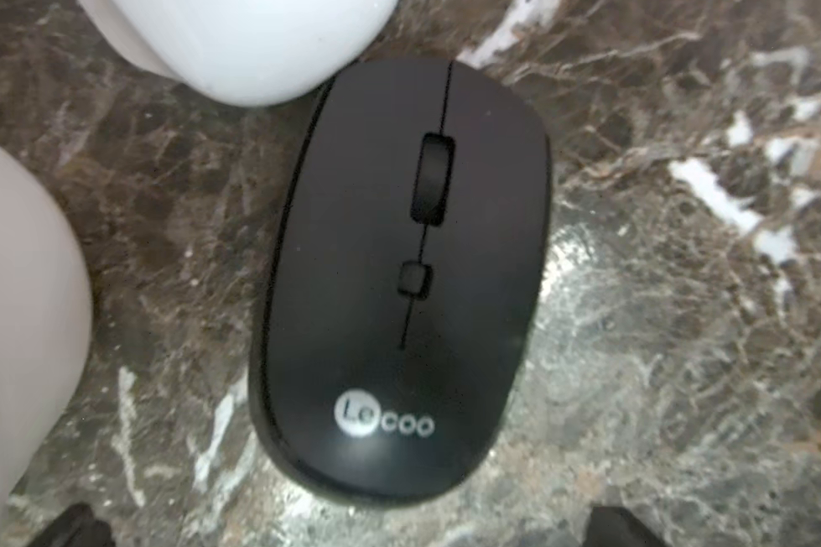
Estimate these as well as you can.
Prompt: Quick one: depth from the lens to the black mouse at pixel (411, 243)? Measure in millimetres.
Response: 111 millimetres

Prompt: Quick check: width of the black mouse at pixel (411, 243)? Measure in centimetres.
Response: 5.3 centimetres

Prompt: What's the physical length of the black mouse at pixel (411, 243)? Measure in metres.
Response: 0.087 metres

